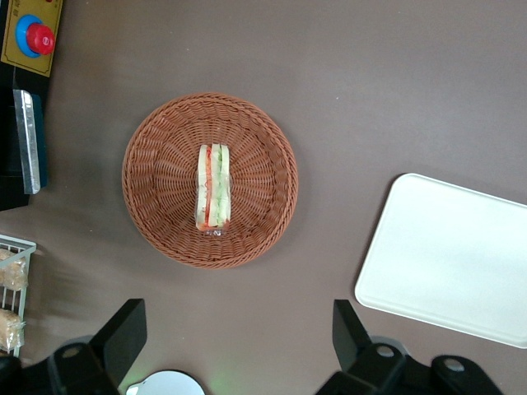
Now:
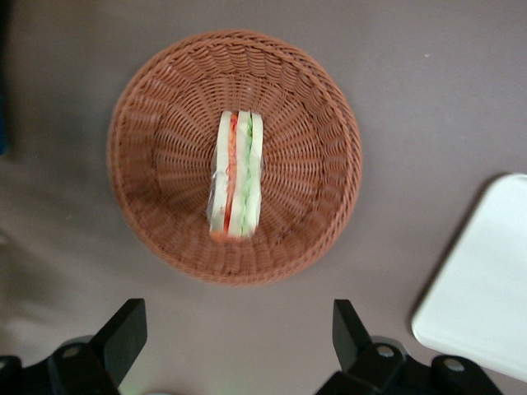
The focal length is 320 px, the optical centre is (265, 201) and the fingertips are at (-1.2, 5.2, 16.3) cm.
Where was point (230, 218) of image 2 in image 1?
[209, 214]
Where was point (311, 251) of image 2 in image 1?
[270, 238]
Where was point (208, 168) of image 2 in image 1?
[194, 185]
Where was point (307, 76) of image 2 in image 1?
[255, 118]
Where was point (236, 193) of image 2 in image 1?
[212, 198]
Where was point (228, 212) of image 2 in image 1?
[207, 211]
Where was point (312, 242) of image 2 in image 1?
[270, 231]
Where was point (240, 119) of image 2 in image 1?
[213, 149]
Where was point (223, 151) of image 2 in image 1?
[202, 171]
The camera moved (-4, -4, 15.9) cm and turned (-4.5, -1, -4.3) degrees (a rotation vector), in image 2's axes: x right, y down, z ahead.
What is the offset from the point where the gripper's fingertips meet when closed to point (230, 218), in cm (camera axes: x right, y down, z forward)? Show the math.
Same point in image 1: (209, 214)
Lens distortion: small
Corrected for the turn = (209, 214) rotated by (4.5, 1, 4.3) degrees = (215, 185)
Parallax in y = 185 - 218 = -33 px
Pixels from centre = 185 - 201 = -16 px
Depth = (focal length * move down - pixels from centre * move ahead) / parallax = (320 * (-4) - (-16) * 15.9) / (-33) = (-1280 - (-254.4)) / (-33) = -1025.6 / (-33) = 31.1 cm
Right of the camera = (x - centre x) * depth / focal length = (230 - 265) * 31.1 / 320 = -3.4 cm
Down from the camera = (y - centre y) * depth / focal length = (218 - 201) * 31.1 / 320 = 1.7 cm
From the fingertips = (right, down, depth) - fingertips = (-3.4, 1.7, 31.1) - (-1.2, 5.2, 16.3) = (-2.2, -3.5, 14.8) cm
Would the fingertips close on that exact spot? no
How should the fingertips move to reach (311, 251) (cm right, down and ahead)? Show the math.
Same point in image 1: (270, 238)
Lens distortion: small
Corrected for the turn = (270, 238) rotated by (4.5, 1, 4.3) degrees = (274, 213)
Parallax in y = 213 - 251 = -38 px
Pixels from centre = 213 - 201 = 12 px
Depth = (focal length * move down - pixels from centre * move ahead) / parallax = (320 * (-4) - 12 * 15.9) / (-38) = (-1280 - 190.8) / (-38) = -1470.8 / (-38) = 38.7 cm
Right of the camera = (x - centre x) * depth / focal length = (311 - 265) * 38.7 / 320 = 5.6 cm
Down from the camera = (y - centre y) * depth / focal length = (251 - 201) * 38.7 / 320 = 6.0 cm
From the fingertips = (right, down, depth) - fingertips = (5.6, 6.0, 38.7) - (-1.2, 5.2, 16.3) = (6.8, 0.8, 22.4) cm
Would the fingertips close on that exact spot? no
